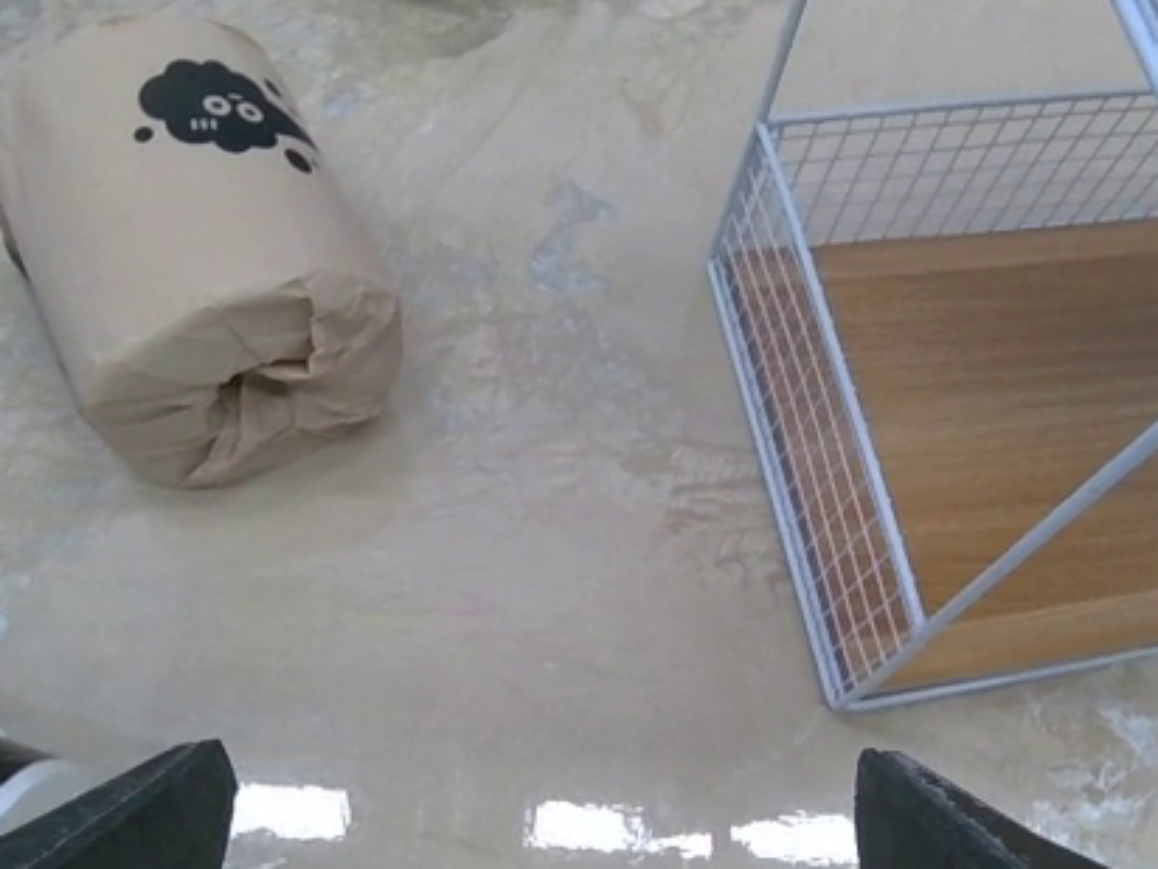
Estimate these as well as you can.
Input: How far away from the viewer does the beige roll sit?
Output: ~314 mm
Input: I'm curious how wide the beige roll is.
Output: ~99 mm
